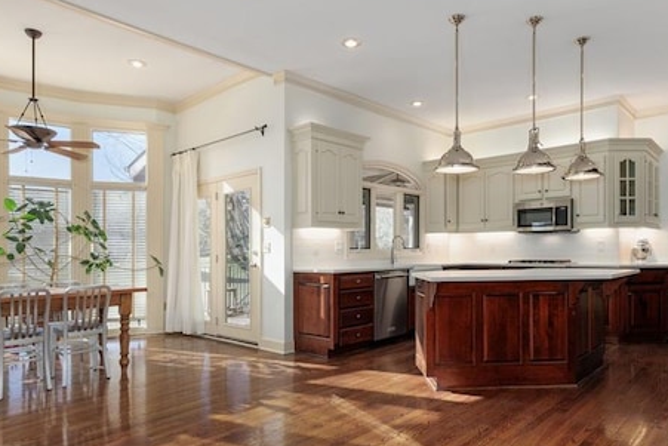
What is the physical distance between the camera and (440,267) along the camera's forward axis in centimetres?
649

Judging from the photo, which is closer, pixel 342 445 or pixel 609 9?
pixel 342 445

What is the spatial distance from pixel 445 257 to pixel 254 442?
5388 millimetres

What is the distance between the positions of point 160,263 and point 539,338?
5124 millimetres

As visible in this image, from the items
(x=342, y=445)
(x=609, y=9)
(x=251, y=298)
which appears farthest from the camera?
(x=251, y=298)

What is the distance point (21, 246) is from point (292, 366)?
3.34m

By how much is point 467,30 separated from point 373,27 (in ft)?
2.72

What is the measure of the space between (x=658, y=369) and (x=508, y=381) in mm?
1624

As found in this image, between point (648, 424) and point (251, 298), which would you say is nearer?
point (648, 424)

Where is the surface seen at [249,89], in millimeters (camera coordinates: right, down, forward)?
(-983, -1562, 5863)

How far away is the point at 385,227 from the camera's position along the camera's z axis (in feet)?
21.6

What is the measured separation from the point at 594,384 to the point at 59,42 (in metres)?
5.89

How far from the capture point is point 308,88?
18.5ft

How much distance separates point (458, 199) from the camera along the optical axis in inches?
291

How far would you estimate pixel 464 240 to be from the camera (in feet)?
25.0

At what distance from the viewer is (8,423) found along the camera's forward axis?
3217 mm

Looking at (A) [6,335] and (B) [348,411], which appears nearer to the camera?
(B) [348,411]

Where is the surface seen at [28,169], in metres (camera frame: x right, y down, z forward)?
(-3.75, -0.64, 6.21)

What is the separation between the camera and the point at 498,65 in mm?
5089

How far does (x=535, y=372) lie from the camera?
12.3ft

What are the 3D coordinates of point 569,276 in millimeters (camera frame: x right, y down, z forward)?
(1854, 421, 3663)

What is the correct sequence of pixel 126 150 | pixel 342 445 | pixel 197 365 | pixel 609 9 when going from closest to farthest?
1. pixel 342 445
2. pixel 609 9
3. pixel 197 365
4. pixel 126 150

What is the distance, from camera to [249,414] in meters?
3.28
